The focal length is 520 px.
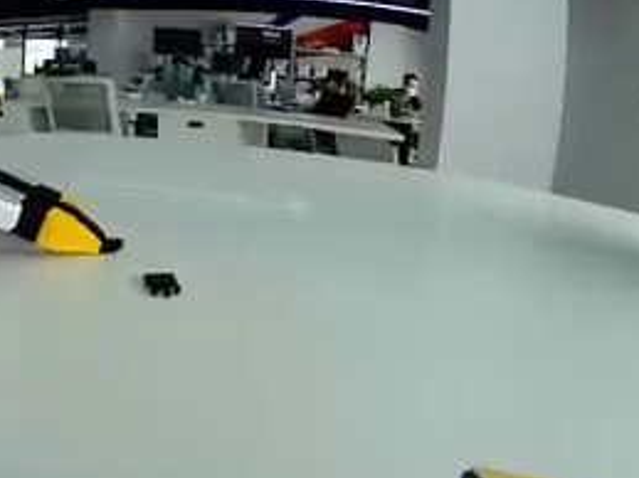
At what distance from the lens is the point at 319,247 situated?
0.491 meters

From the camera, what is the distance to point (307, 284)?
39.1 centimetres

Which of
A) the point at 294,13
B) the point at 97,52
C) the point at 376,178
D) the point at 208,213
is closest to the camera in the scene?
the point at 208,213

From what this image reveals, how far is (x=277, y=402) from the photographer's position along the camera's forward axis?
23.2 centimetres

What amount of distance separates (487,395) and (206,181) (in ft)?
1.885

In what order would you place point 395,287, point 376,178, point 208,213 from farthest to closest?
1. point 376,178
2. point 208,213
3. point 395,287

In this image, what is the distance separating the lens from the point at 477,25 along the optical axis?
124.10 inches

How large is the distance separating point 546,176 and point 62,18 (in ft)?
16.005

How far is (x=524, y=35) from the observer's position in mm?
3164

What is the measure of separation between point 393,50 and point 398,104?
0.951 meters

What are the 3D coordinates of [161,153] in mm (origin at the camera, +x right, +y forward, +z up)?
(-313, 1006, 174)

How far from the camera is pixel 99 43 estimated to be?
4.919 metres

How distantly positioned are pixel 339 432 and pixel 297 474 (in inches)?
1.41

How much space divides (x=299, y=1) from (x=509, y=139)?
3.210m

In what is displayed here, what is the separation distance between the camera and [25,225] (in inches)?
13.04

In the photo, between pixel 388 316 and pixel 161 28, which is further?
pixel 161 28

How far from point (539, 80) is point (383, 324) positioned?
136.35 inches

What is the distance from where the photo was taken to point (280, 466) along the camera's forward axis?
0.188 meters

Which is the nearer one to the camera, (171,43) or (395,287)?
(395,287)

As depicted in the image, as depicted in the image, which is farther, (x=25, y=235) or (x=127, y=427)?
(x=25, y=235)

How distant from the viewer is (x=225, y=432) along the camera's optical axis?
0.203 m

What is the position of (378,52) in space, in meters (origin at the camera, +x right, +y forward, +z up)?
(0.726, 5.439, 2.002)

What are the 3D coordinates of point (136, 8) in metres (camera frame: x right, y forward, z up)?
(-1.862, 5.064, 2.570)
